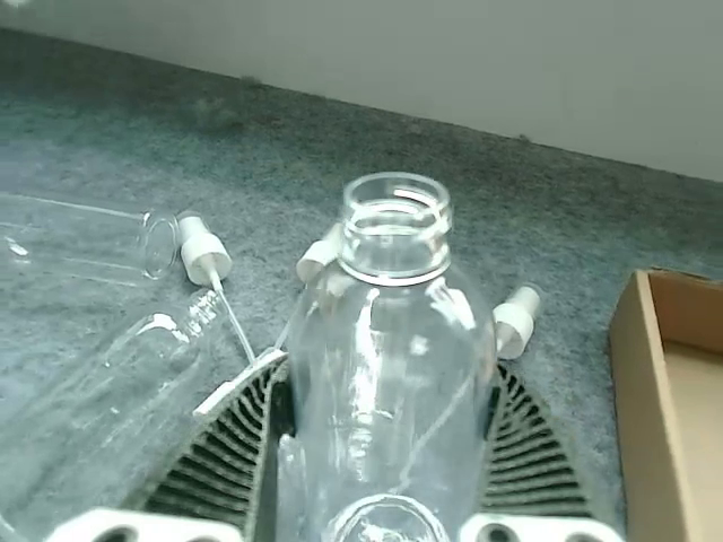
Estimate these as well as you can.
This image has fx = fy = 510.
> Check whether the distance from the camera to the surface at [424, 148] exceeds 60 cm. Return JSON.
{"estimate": false}
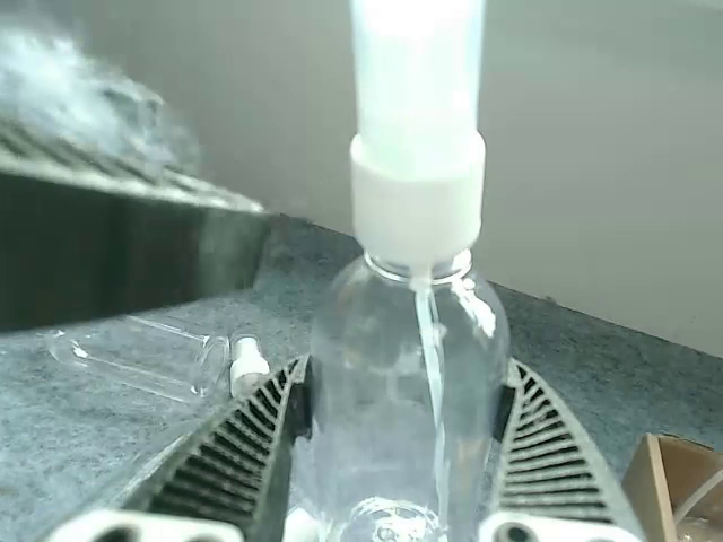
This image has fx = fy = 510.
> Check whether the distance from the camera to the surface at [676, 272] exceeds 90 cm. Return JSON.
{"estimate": false}
